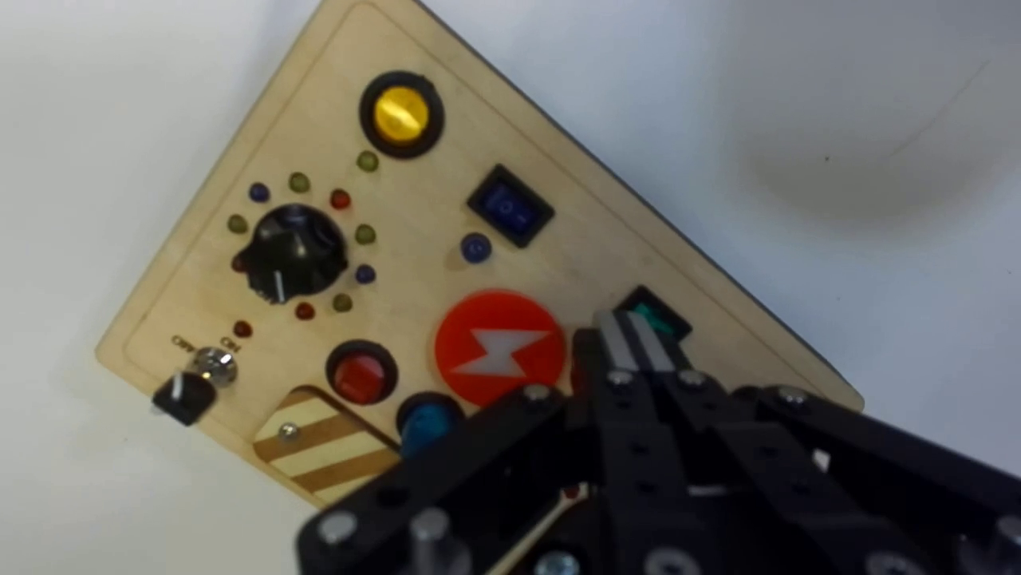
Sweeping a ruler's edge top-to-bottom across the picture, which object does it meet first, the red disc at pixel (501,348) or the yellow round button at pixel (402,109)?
The yellow round button
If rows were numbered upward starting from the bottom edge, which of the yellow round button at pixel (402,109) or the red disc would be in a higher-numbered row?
The yellow round button
